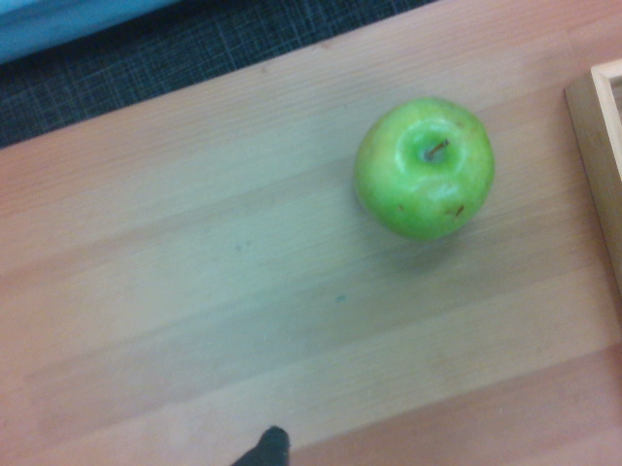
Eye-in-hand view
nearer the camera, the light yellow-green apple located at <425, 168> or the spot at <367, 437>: light yellow-green apple located at <425, 168>
